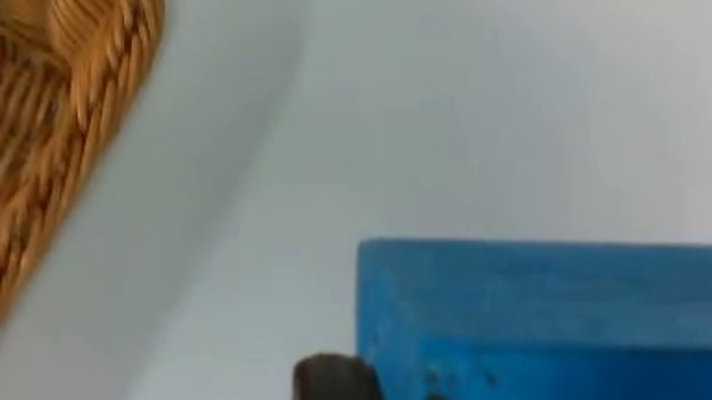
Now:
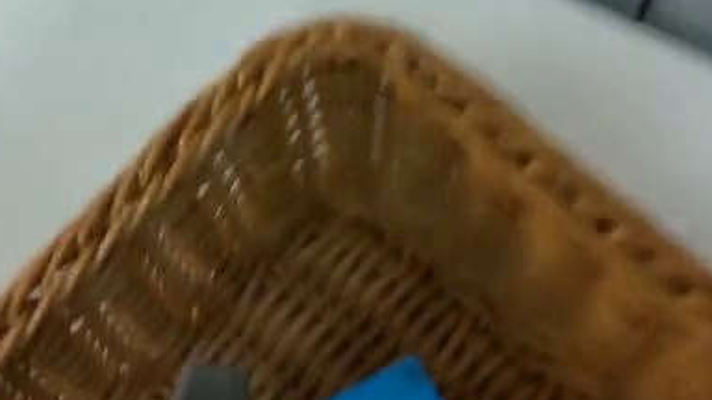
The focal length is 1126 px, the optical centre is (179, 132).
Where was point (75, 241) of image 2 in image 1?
out of view
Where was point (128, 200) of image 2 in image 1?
out of view
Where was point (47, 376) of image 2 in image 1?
out of view
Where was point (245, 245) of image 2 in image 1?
out of view
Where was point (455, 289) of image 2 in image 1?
out of view
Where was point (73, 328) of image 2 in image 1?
out of view
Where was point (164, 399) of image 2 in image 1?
out of view
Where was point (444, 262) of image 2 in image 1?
out of view
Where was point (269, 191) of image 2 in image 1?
out of view
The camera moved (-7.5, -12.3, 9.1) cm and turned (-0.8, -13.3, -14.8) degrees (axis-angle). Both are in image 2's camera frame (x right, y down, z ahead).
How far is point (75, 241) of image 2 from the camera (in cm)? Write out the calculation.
Same point in image 1: out of view, so can't triangulate
Depth ≈ 30.0 cm
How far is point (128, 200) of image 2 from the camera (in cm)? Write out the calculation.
Same point in image 1: out of view, so can't triangulate
Depth ≈ 30.0 cm
